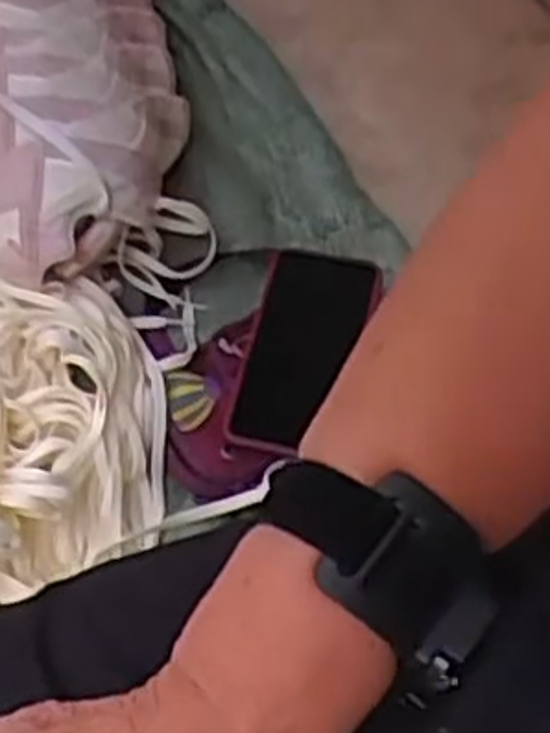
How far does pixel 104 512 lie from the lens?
2.603ft

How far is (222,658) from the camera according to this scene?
0.964 ft

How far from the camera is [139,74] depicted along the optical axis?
0.917 meters

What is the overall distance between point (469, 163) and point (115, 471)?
441 mm

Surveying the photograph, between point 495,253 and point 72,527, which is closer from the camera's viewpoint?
point 495,253

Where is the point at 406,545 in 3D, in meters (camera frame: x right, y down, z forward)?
(0.033, 0.045, 0.295)

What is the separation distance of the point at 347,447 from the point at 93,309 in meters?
0.558

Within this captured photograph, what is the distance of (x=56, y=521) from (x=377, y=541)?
507mm

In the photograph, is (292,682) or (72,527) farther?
(72,527)

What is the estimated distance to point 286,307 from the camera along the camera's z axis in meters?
0.872

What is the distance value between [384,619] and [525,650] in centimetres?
4.8

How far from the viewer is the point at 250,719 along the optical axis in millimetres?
287

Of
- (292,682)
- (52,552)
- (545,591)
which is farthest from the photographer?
(52,552)

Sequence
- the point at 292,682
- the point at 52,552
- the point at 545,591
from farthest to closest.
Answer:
the point at 52,552 → the point at 545,591 → the point at 292,682

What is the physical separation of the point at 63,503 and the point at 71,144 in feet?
0.798

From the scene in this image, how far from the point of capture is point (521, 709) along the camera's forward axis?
31.2 cm

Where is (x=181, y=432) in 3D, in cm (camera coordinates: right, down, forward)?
(-6.5, 4.7, 82.0)

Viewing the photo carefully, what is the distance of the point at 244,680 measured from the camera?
0.942ft

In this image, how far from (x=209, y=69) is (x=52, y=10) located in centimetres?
17.9

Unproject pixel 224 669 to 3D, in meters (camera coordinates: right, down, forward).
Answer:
(-0.013, 0.076, 0.292)

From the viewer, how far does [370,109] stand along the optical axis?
1.046 metres

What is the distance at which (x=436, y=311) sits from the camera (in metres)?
0.292

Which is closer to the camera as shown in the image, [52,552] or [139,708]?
[139,708]
